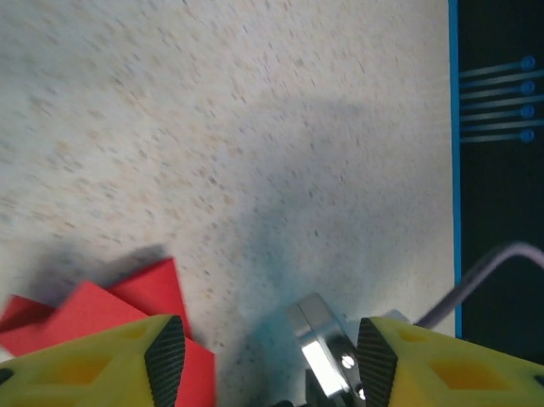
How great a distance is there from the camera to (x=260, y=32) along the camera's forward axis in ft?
0.770

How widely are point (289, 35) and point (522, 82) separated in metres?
0.488

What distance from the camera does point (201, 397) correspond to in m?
0.201

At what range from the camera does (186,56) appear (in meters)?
0.191

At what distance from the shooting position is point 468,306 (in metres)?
0.648

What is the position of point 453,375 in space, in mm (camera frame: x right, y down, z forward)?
(35, 33, 72)

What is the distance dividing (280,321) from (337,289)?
0.077m

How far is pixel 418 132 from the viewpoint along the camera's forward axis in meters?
0.460

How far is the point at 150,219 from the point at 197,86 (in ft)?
0.251

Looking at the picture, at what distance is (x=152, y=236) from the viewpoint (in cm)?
18.0

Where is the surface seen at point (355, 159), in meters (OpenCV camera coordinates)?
(0.077, -0.040, 0.336)

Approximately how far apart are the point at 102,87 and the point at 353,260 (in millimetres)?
256

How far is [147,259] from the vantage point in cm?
17.8

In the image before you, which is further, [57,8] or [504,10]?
[504,10]

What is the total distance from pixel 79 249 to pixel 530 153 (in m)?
0.646

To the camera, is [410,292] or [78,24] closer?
[78,24]

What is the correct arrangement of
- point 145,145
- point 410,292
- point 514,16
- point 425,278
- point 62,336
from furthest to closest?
point 514,16
point 425,278
point 410,292
point 145,145
point 62,336

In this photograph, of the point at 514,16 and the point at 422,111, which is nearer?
the point at 422,111

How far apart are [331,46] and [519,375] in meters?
0.285

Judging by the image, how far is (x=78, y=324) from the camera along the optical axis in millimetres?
138

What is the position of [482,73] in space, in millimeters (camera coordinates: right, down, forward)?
(342, -211, 593)

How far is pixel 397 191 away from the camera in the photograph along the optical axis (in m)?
0.414

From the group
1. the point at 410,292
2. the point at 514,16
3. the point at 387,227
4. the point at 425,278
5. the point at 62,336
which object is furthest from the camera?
the point at 514,16
